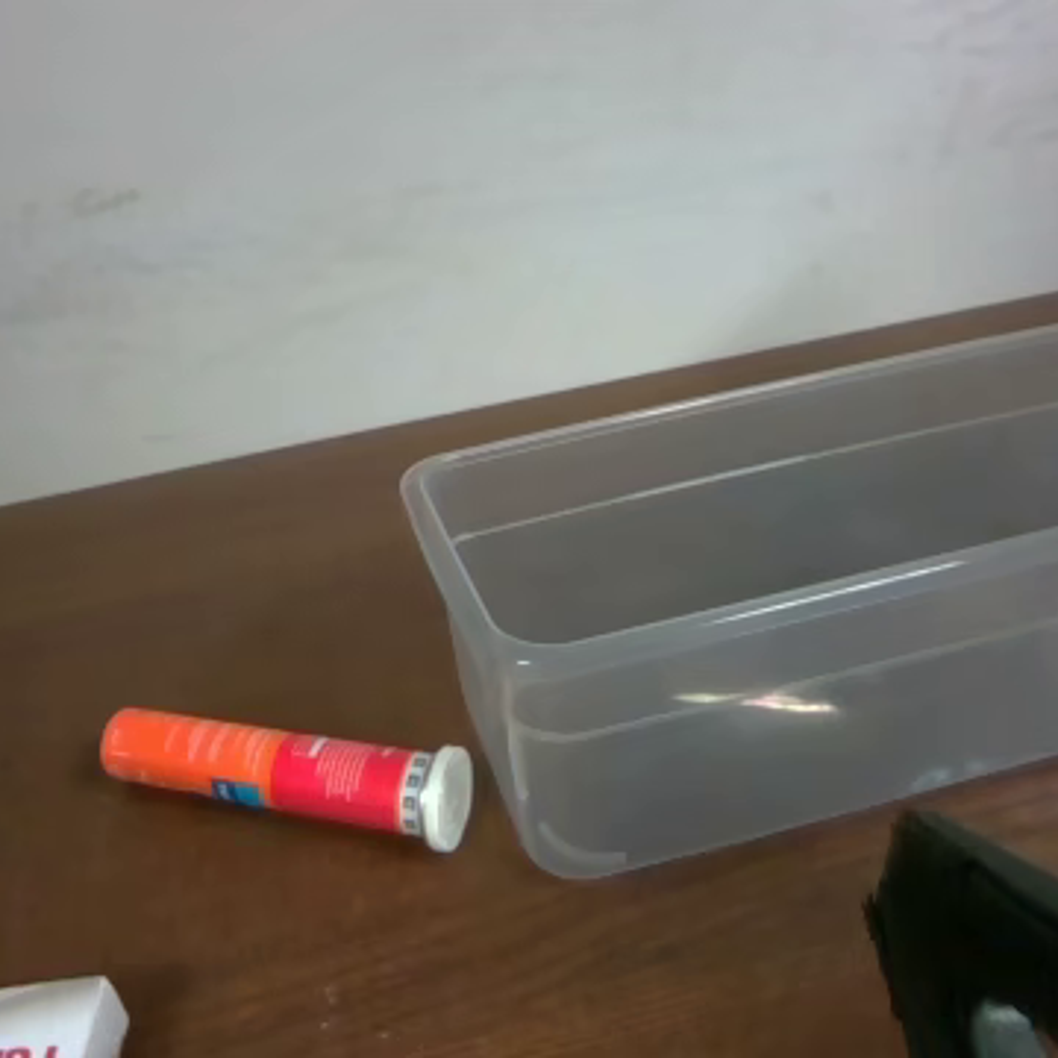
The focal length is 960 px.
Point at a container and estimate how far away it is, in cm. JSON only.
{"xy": [830, 589], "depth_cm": 26.5}
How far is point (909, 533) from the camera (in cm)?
41.3
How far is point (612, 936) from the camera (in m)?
0.284
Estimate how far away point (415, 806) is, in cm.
30.9
